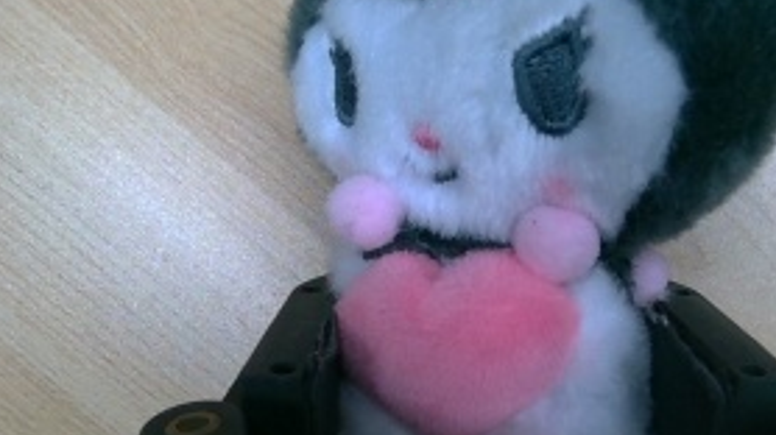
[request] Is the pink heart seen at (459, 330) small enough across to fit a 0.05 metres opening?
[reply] Yes.
